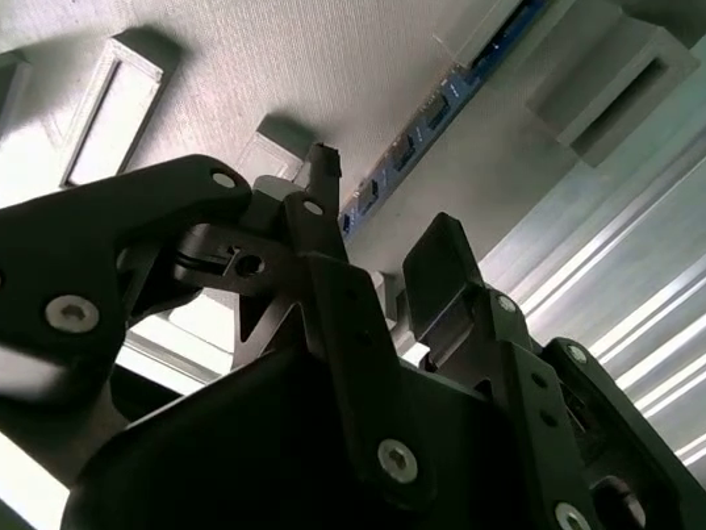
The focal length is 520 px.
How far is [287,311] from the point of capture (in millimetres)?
100

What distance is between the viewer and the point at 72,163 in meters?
0.160

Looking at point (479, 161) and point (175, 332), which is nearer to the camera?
point (479, 161)

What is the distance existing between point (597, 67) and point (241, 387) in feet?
0.411

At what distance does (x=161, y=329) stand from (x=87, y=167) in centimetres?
8.2

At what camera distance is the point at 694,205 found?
180 mm

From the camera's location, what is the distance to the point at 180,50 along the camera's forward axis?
0.150 meters

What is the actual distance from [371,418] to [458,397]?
27 mm

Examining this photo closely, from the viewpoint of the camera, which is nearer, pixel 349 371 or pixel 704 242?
pixel 349 371

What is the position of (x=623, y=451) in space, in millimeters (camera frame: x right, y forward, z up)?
(55, 107, -38)

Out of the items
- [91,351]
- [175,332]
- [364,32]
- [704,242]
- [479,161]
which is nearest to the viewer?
[91,351]

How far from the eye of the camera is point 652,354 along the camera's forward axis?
0.713 feet

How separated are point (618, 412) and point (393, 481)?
0.070 metres

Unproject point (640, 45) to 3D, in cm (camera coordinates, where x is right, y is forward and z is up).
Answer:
(7.1, 12.6, 5.4)

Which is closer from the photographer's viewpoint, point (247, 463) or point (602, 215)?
point (247, 463)

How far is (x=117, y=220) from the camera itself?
0.084 m

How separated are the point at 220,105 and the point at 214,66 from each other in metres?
0.012

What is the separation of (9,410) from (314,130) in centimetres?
12.1

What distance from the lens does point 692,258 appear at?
0.192 meters

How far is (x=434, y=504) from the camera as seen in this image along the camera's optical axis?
70mm

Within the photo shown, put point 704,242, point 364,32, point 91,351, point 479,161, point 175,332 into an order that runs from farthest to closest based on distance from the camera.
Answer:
point 175,332, point 704,242, point 479,161, point 364,32, point 91,351

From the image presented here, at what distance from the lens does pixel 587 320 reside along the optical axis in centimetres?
20.8

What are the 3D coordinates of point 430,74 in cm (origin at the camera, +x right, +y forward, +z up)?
(2.3, 15.3, 5.7)
